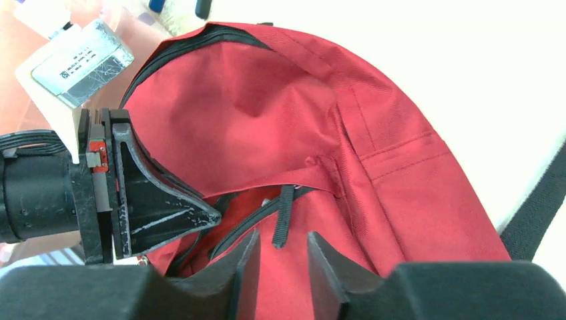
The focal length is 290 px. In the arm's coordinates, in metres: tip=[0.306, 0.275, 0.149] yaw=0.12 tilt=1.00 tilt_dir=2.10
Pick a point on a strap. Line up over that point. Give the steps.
Strap: at (523, 233)
Where the gripper would land: (343, 225)
Offset right in the picture ≈ 0.114 m
Offset up in the picture ≈ -0.007 m
Picture right, in the arm's axes = (cos(yaw), sin(yaw)) = (cos(0.12), sin(0.12)) = (0.993, 0.120)
Picture up, in the arm's axes = (-sin(yaw), cos(yaw)) = (-0.120, 0.993)
Move = offset right × picture right + offset up × picture up = 0.114 × (0.993, 0.120) + (-0.007) × (-0.120, 0.993) = (0.114, 0.007) m
Goal = tip + move = (0.306, 0.275) + (0.114, 0.007) = (0.420, 0.282) m
Length of the move = √(0.114² + 0.007²) = 0.114 m
Lined up before moving (within 0.02 m)? 0.114 ≥ 0.02, so no
